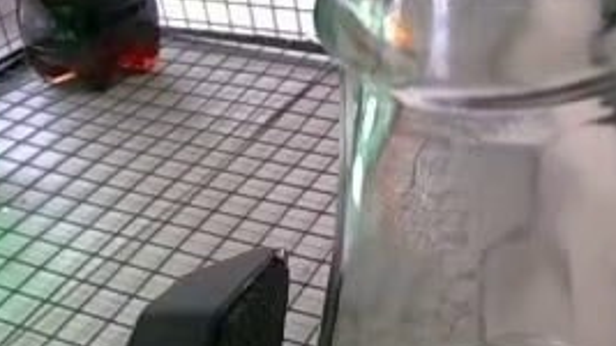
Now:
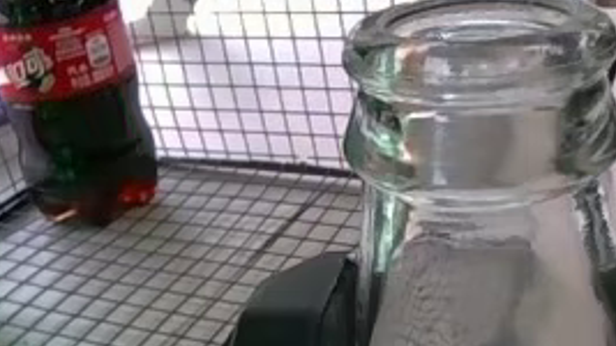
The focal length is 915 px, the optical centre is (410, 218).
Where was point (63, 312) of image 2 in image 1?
[63, 173]
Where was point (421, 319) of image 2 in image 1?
moved
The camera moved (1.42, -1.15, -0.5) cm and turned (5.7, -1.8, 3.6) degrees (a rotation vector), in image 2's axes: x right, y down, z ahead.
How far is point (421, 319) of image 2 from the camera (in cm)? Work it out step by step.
Same point in image 1: it moved, so can't triangulate
Depth ~ 9.8 cm
